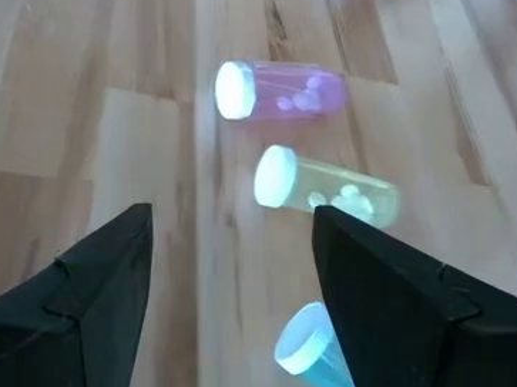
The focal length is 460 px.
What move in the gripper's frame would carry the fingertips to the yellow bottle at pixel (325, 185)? 4.4 cm to the right, 2.9 cm down, 8.7 cm forward
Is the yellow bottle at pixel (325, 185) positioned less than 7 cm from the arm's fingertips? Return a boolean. False
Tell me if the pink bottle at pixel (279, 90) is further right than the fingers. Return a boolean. True
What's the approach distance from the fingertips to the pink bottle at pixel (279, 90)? Around 11.6 cm
